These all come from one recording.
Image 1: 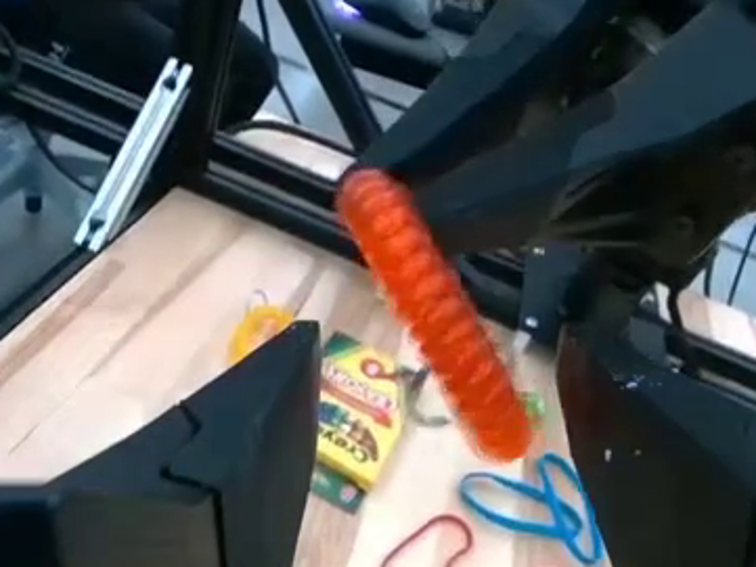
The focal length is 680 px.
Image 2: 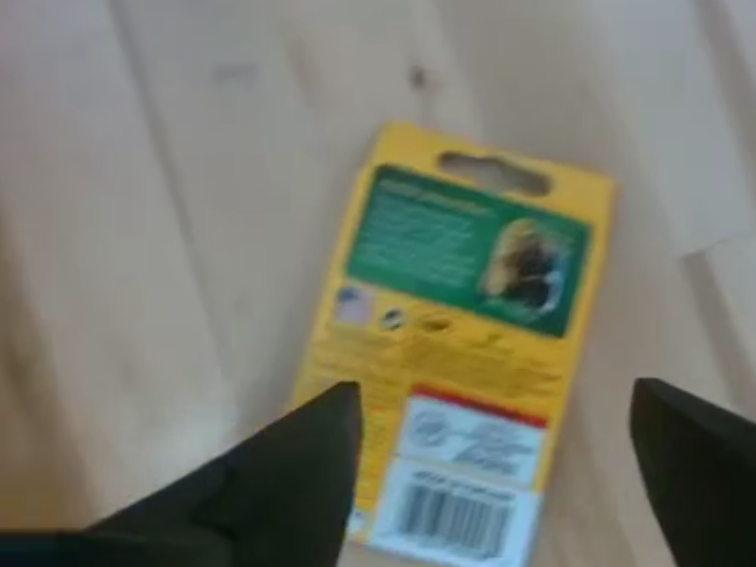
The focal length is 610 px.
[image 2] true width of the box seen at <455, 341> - 7.0 cm
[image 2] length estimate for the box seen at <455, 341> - 11.3 cm
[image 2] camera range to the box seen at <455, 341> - 16.1 cm
